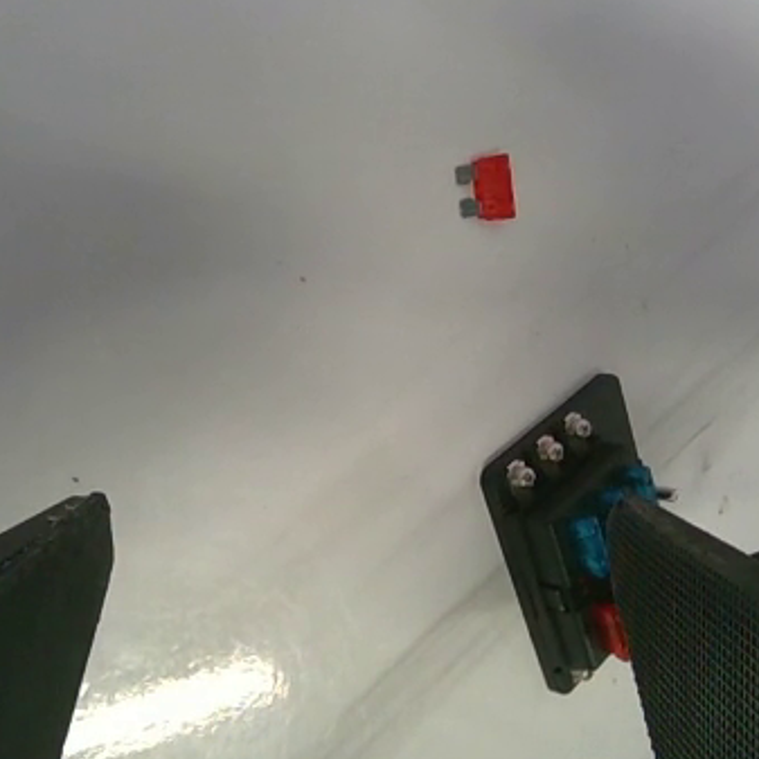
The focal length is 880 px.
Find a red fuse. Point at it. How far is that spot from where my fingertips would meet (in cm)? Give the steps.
Where the fingertips would meet: pixel (320, 506), depth ~ 15.0 cm
Red fuse: pixel (489, 172), depth ~ 25.4 cm
Ahead = object depth - fingertip depth = 25.4 - 15.0 = 10.4 cm
Right of the fingertips ~ 4.4 cm
Down from the fingertips ~ -8.4 cm
Straight-line distance = sqrt(ahead**2 + right**2 + down**2) = sqrt(10.4**2 + 4.4**2 + (-8.4)**2) = 14.1 cm
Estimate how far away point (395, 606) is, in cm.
24.2
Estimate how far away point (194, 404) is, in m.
0.20
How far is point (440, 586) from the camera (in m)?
0.25
